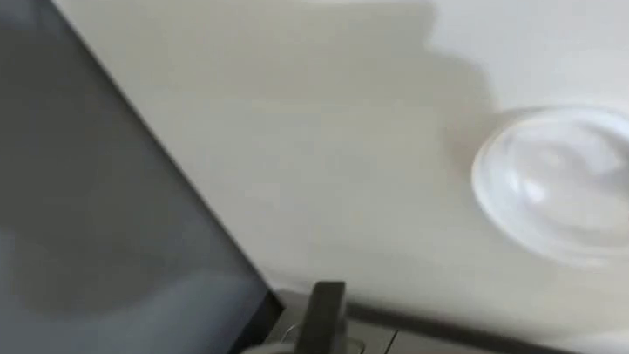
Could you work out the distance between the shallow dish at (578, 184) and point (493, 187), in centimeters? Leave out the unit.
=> 4.0
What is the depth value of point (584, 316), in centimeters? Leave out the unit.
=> 34.4
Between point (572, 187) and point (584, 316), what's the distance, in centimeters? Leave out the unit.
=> 10.9
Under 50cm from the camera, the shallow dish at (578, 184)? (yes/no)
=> yes
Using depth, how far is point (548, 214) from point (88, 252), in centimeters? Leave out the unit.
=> 29.4
